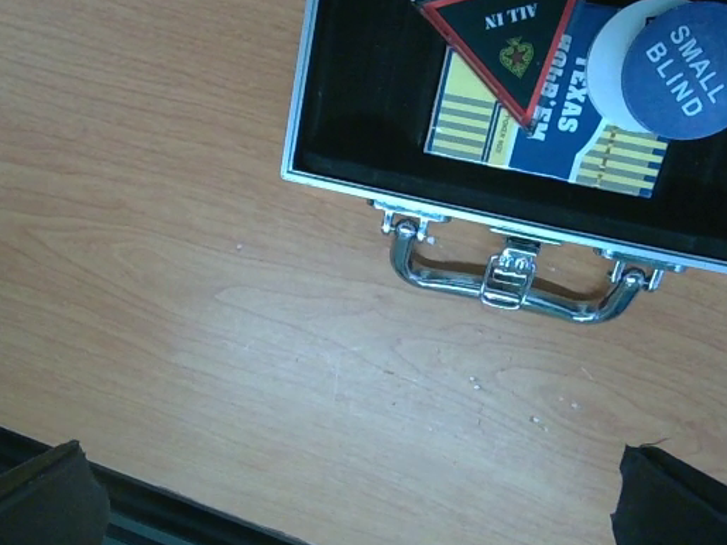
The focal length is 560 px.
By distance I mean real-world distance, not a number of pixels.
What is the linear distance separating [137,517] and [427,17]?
1.025 feet

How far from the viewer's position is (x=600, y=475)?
273 mm

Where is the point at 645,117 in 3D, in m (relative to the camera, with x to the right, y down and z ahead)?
(0.103, -0.057, 0.204)

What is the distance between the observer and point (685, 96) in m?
0.200

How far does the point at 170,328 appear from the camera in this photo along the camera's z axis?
0.953ft

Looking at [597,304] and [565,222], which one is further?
[597,304]

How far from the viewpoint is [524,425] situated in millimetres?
274

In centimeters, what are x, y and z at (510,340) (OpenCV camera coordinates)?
(7.0, 3.3, 26.5)

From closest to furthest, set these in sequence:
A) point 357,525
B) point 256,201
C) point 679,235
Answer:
1. point 679,235
2. point 256,201
3. point 357,525

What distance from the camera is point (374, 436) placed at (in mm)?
287

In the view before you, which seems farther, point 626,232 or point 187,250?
point 187,250

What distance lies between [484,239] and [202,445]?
18.9 cm

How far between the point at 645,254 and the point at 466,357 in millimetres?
95

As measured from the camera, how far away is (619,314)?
23.9 centimetres

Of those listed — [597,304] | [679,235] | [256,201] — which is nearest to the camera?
[679,235]

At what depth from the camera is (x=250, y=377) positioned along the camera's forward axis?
0.950 ft

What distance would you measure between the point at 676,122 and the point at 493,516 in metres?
0.205

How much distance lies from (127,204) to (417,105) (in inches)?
6.09

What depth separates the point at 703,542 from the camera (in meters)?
0.068

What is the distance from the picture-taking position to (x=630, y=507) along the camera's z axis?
3.40 inches

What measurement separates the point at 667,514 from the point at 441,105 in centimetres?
17.7

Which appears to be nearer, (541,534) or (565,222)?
(565,222)

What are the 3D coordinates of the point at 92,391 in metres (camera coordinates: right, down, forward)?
(-0.154, 0.068, 0.307)
